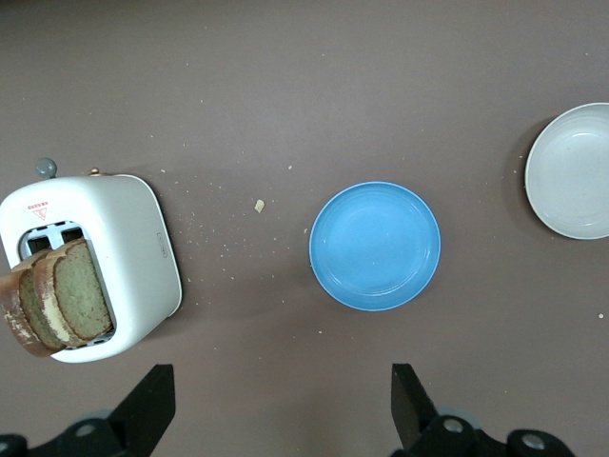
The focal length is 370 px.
Query: Coming at the white toaster from the side opposite the gripper: is that from the right or left in the image?
Result: left
Query: Where, left or right, would the white toaster be in a left-right mirrored copy of the picture?
Result: right
